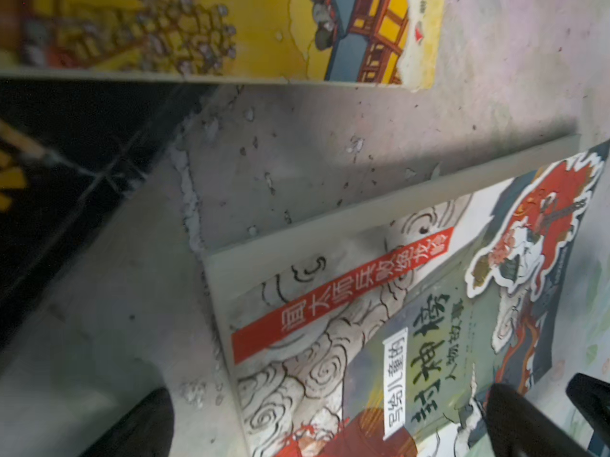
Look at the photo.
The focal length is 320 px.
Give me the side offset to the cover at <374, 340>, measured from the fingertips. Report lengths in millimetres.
Right 17 millimetres.
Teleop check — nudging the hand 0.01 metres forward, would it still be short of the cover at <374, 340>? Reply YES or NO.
YES.
